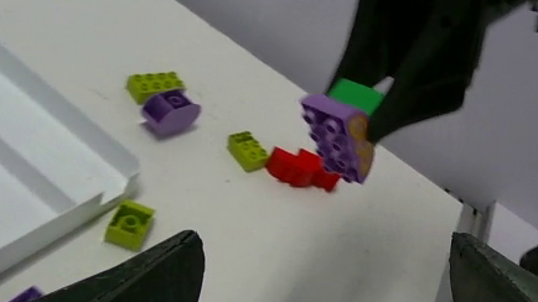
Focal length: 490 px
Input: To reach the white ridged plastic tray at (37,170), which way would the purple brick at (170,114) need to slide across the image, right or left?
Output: Left.
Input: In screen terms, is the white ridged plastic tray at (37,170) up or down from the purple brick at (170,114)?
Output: Down.
